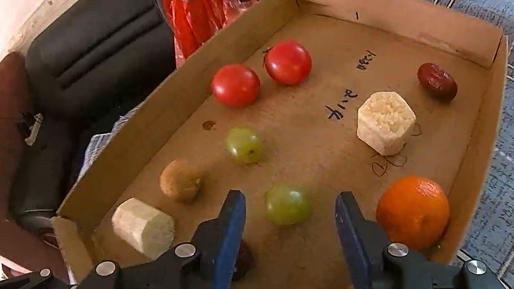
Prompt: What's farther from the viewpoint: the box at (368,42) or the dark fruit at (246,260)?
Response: The box

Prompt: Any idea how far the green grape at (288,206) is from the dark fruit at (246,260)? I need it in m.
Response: 0.037 metres

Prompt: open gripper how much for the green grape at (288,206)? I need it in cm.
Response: 2.2 centimetres

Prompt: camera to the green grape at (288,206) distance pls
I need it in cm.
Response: 13.5 centimetres

